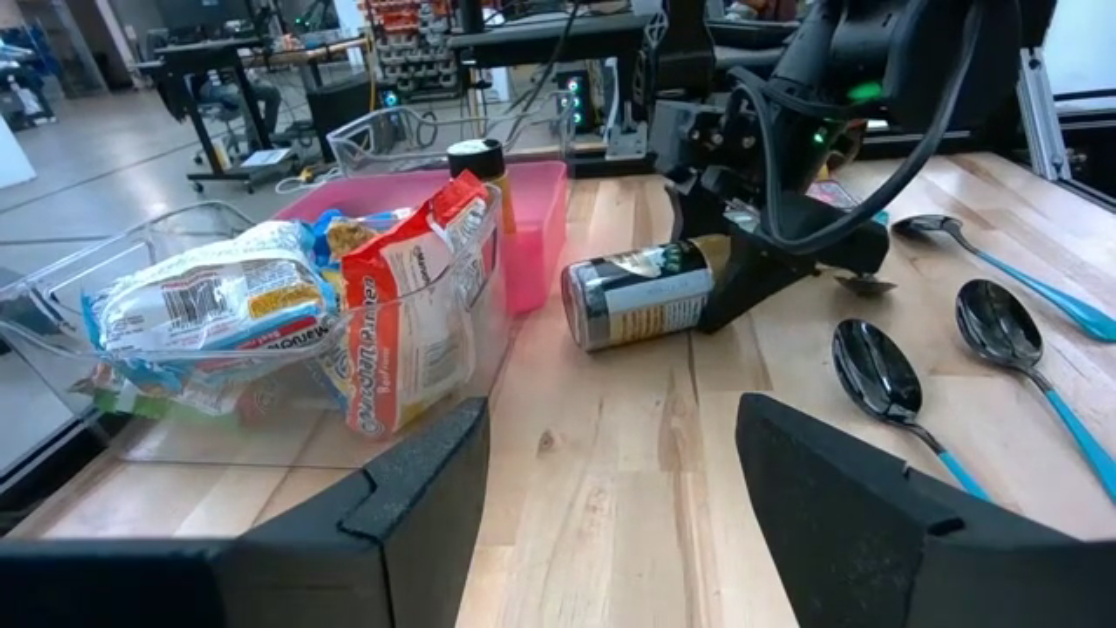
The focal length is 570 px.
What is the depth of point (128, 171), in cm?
446.2
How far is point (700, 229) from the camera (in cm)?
41.0
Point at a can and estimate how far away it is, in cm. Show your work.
Position in the image: (637, 290)
Opposite edges: (565, 310), (718, 278)
Size in pixels = sqrt((718 - 565)^2 + (310 - 278)^2) = 156 px
Physical size: about 10.5 cm
Depth = focal length * physical size / size in pixels = 570 * 10.5 / 156 = 38.4 cm
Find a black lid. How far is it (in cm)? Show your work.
Position in the image: (475, 156)
Opposite edges: (449, 162), (503, 158)
Size in pixels = sqrt((503 - 449)^2 + (162 - 158)^2) = 54 px
Physical size: about 4.3 cm
Depth = focal length * physical size / size in pixels = 570 * 4.3 / 54 = 45.4 cm
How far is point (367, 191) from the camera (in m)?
0.59
